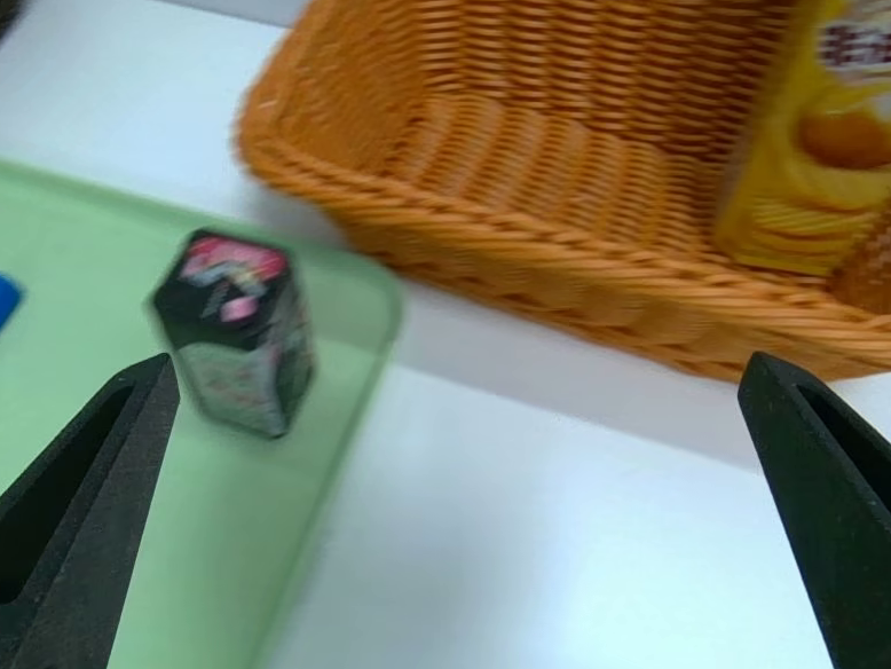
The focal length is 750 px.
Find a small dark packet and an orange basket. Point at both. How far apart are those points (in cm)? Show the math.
Small dark packet: pixel (230, 297), depth ~ 25.3 cm
Orange basket: pixel (505, 127), depth ~ 39.9 cm
Gap in the image plane ~ 16.2 cm
Depth gap = 39.9 - 25.3 = 14.6 cm
Distance = sqrt(gap in the image plane**2 + depth gap**2) = sqrt(16.2**2 + 14.6**2) = 21.8 cm
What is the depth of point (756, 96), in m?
0.307
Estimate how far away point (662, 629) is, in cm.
28.0
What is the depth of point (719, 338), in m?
0.291
